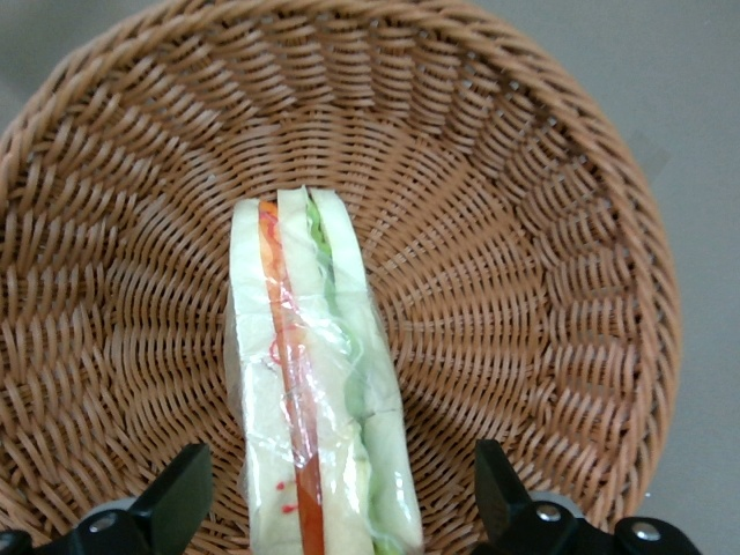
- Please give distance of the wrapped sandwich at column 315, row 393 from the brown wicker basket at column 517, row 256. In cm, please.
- 12.9 centimeters
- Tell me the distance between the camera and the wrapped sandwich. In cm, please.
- 13.8 centimeters
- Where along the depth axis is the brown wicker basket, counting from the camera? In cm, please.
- 21.9 centimeters
